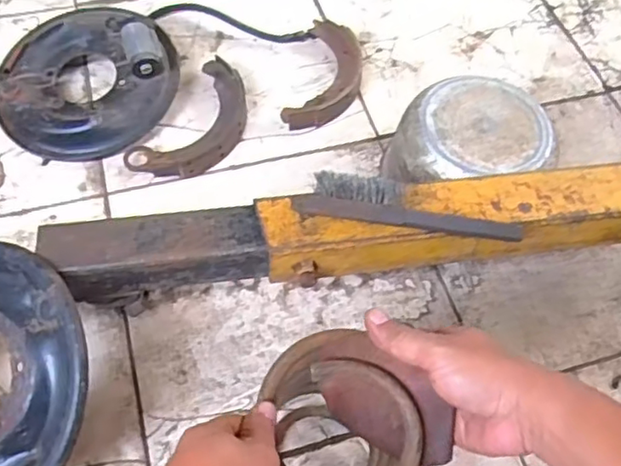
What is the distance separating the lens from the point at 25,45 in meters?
0.927

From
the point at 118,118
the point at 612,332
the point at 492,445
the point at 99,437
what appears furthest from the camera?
the point at 118,118

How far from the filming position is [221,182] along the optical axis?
89.2 cm

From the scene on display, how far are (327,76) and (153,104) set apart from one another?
0.270 meters

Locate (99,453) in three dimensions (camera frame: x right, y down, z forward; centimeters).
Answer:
(-23.3, 24.5, 69.0)

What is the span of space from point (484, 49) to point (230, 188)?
19.19 inches

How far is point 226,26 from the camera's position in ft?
3.357

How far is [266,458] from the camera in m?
0.370

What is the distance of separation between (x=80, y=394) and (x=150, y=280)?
13.6 cm

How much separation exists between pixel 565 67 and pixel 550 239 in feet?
1.429

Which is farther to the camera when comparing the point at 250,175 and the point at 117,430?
the point at 250,175

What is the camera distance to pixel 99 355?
0.745 meters

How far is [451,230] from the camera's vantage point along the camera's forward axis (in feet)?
2.083

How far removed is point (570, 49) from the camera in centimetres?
102.5

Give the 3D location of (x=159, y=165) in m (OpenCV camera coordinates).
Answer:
(-0.210, -0.094, 0.864)

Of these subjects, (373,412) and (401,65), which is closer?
(373,412)

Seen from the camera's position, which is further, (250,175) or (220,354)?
(250,175)

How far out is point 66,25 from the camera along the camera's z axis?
931 mm

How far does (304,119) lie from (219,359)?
1.225 feet

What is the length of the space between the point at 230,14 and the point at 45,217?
0.457 meters

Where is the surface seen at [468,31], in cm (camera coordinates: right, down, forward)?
(26.6, -34.0, 105.1)

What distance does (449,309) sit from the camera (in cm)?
79.5

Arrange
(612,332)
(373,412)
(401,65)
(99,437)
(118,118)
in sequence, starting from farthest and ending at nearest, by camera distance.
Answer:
(401,65)
(118,118)
(612,332)
(99,437)
(373,412)
